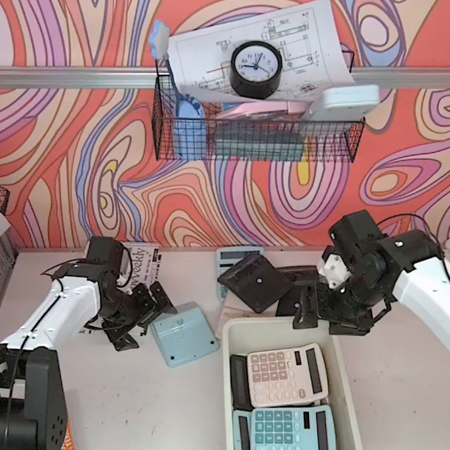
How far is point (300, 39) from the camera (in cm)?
84.5
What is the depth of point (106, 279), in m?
0.719
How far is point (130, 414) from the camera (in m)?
0.948
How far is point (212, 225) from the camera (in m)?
1.216
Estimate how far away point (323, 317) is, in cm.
73.6
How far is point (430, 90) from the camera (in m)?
0.964
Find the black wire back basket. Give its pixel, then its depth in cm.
(184, 131), 80.9 cm
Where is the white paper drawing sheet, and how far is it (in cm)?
(294, 52), 84.6 cm
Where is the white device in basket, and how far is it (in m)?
(342, 102), 0.719 m
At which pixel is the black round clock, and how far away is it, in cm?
(256, 66), 80.1 cm
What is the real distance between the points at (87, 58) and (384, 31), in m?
0.549
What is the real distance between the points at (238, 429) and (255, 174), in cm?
57.0
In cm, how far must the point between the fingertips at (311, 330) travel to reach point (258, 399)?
17.1
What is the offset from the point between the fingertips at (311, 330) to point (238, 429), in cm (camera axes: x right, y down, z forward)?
-12.8, 18.1, 2.3
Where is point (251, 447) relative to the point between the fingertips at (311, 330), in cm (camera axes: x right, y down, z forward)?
-10.6, 20.6, 0.0
